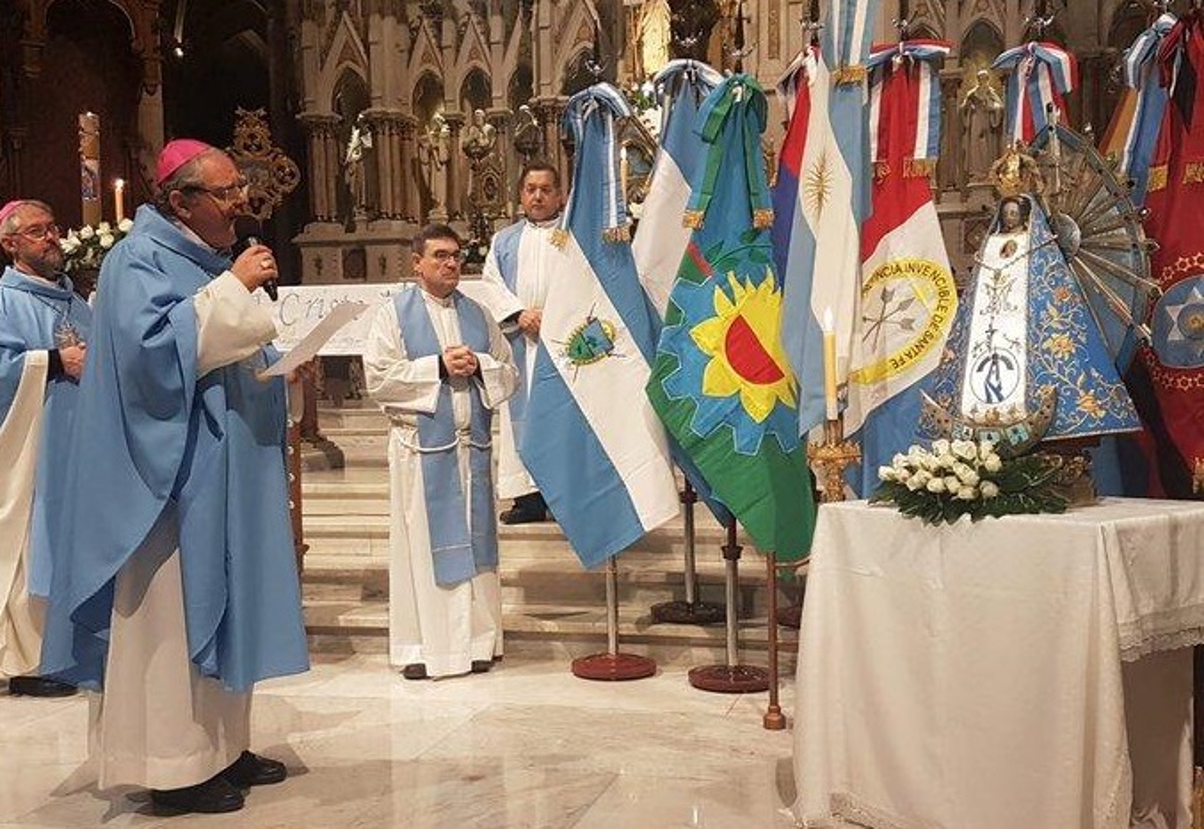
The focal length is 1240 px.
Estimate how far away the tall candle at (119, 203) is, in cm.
559.4
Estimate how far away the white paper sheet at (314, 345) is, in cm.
347.5
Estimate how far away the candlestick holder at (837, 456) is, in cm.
327.3
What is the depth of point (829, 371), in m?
3.215
